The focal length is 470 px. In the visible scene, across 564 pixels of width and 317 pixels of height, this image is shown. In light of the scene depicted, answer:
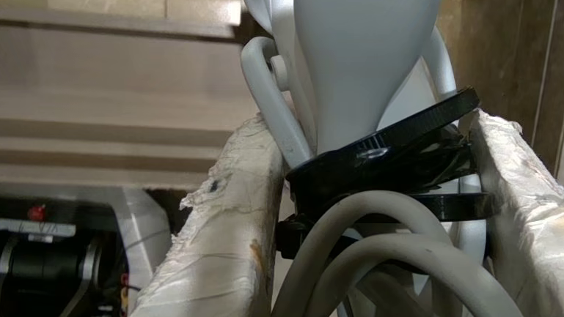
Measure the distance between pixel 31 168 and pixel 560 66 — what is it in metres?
0.661

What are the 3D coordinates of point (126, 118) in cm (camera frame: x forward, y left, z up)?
(80.0, 24.7, 6.5)

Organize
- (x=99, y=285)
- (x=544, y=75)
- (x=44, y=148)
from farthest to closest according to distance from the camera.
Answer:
(x=99, y=285), (x=44, y=148), (x=544, y=75)

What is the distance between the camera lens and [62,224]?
0.903 m

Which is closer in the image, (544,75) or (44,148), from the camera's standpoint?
(544,75)

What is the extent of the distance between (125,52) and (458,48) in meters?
0.553

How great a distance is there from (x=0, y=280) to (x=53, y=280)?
0.305ft

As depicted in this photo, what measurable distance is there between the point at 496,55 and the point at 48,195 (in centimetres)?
77.4

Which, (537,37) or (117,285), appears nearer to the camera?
(537,37)

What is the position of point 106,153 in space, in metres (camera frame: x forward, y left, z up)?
(0.711, 0.247, 0.007)

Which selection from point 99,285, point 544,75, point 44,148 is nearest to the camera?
point 544,75

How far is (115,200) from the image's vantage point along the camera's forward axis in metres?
0.867

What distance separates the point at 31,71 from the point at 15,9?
140mm

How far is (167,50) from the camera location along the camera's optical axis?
2.533 feet

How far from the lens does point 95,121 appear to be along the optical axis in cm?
80.3

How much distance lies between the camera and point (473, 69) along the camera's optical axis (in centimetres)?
73.7

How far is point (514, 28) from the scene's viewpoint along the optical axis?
2.000 ft

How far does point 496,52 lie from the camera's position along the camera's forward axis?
2.174 feet

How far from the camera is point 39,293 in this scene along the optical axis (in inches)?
38.10

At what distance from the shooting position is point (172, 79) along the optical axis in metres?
0.784

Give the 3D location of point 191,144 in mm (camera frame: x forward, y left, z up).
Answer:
(776, 140, 22)

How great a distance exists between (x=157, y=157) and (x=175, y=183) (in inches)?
3.40

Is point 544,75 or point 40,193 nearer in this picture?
point 544,75
